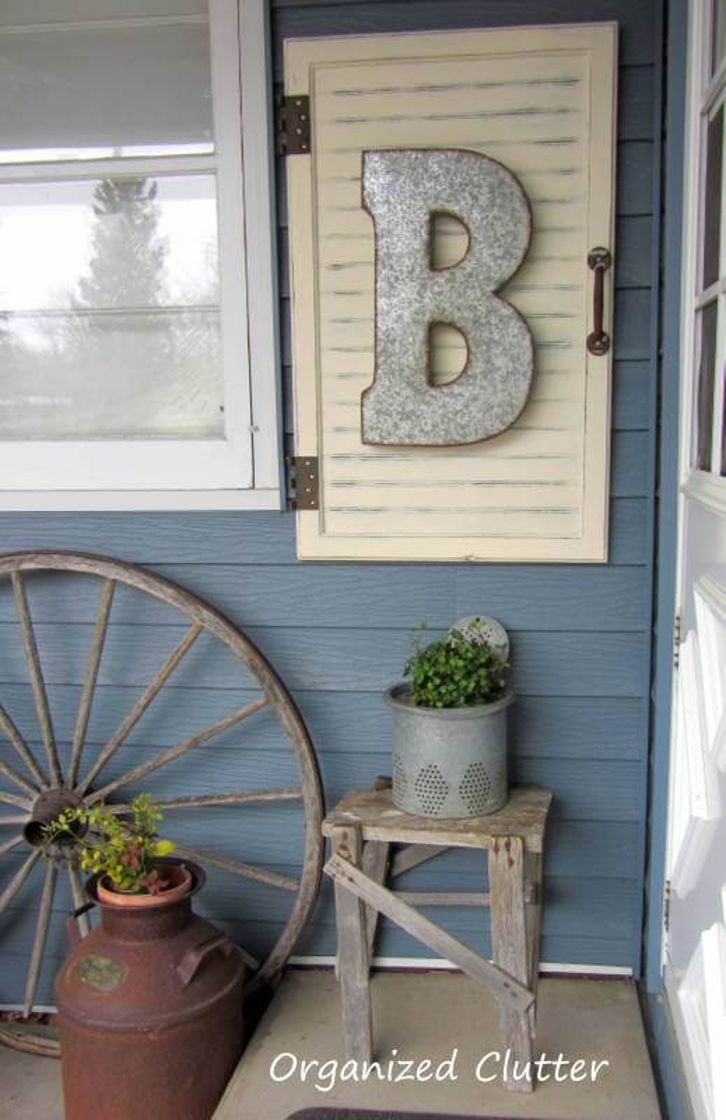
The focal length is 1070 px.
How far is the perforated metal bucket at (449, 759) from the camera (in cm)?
191.6
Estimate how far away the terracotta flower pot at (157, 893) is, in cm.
194.0
